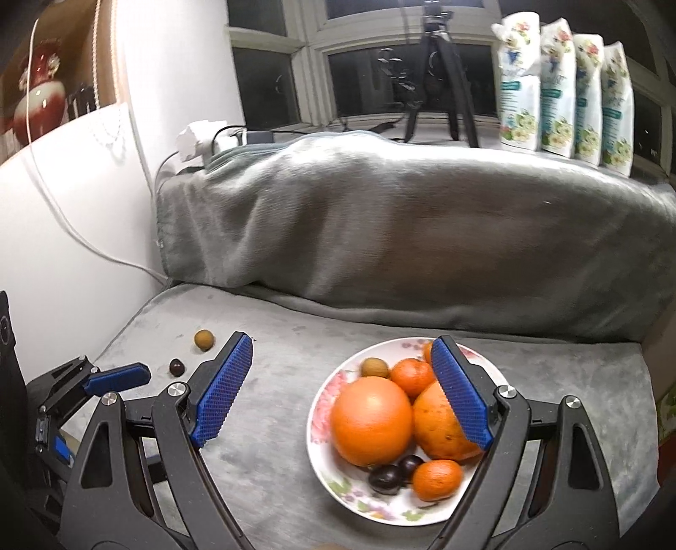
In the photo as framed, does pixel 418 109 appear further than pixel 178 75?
No

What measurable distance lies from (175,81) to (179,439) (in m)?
0.617

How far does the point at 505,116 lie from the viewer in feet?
0.940

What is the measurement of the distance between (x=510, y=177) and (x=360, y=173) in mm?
137

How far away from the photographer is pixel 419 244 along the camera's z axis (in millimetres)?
237

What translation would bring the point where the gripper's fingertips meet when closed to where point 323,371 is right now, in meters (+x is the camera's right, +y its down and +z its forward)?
(-0.018, 0.076, 0.136)

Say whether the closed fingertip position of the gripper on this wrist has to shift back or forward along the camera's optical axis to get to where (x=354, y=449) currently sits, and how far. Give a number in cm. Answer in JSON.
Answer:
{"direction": "forward", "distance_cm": 2.0}

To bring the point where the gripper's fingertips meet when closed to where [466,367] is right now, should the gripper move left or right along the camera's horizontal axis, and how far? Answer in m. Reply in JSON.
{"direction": "right", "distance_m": 0.048}

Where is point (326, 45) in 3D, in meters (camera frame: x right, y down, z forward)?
(-0.051, -0.840, 0.719)

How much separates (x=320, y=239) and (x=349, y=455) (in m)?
0.224

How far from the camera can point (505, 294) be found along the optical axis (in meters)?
0.236

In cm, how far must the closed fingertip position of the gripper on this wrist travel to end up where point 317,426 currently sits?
11.4

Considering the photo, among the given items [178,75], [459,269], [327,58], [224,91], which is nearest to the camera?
[459,269]

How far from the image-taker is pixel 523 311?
0.235 m

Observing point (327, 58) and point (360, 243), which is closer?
point (360, 243)

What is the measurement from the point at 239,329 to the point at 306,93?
0.915 meters

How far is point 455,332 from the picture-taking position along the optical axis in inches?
11.12

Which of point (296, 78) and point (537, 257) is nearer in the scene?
point (537, 257)

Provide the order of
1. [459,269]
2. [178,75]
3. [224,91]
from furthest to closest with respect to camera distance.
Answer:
[224,91] > [178,75] > [459,269]

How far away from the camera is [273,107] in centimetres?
78.0

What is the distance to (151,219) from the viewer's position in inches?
16.05

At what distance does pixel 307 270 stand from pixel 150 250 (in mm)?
347

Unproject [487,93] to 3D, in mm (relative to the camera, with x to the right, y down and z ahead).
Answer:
(531, -621, 666)

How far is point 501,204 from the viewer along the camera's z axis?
0.191 m

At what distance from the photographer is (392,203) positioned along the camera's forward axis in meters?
0.222

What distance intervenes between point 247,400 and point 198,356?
0.356ft

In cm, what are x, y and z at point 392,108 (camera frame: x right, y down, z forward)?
(20.8, -62.1, 87.4)
